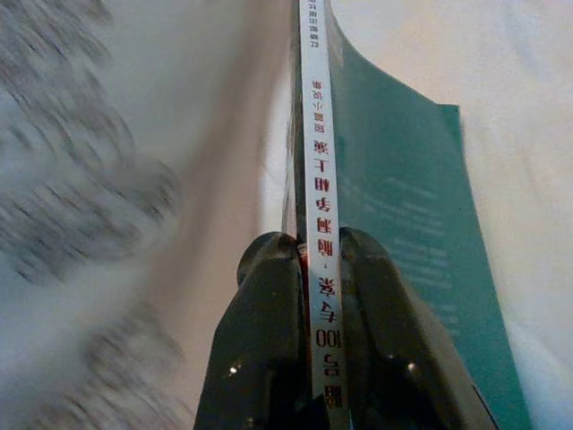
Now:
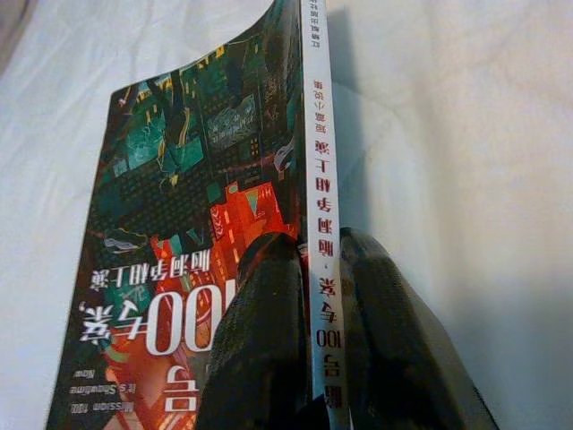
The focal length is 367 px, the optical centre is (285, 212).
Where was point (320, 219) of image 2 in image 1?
moved
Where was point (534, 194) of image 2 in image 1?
out of view
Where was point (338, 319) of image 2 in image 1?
moved
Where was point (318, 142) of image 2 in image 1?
moved
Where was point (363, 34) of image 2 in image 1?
out of view
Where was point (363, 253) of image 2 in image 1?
on the gripper
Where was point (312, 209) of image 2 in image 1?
moved
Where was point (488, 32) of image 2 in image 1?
out of view
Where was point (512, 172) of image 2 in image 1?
out of view
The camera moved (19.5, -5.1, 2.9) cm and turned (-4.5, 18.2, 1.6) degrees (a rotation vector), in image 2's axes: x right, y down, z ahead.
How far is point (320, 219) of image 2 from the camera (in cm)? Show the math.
In image 1: it moved, so can't triangulate
Depth by eye: about 9.7 cm
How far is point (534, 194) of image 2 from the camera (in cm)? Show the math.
In image 1: out of view, so can't triangulate
Depth by eye: about 10.5 cm
